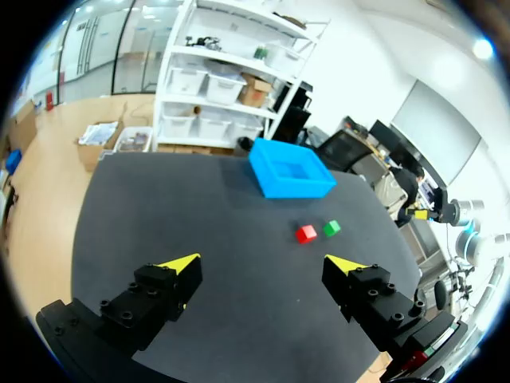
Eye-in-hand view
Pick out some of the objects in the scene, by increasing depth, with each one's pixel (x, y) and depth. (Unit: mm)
- red cube: [305, 234], 348 mm
- green cube: [332, 227], 401 mm
- blue plastic box: [282, 169], 529 mm
- white plastic bin: [186, 77], 976 mm
- white plastic bin: [283, 59], 1060 mm
- white plastic bin: [223, 88], 1083 mm
- white plastic bin: [131, 139], 1106 mm
- white metal shelf: [201, 100], 1115 mm
- white plastic bin: [176, 123], 1206 mm
- cardboard box: [253, 94], 1262 mm
- black office chair: [340, 152], 1335 mm
- white plastic bin: [213, 124], 1363 mm
- white plastic bin: [244, 124], 1600 mm
- computer monitor: [384, 136], 2360 mm

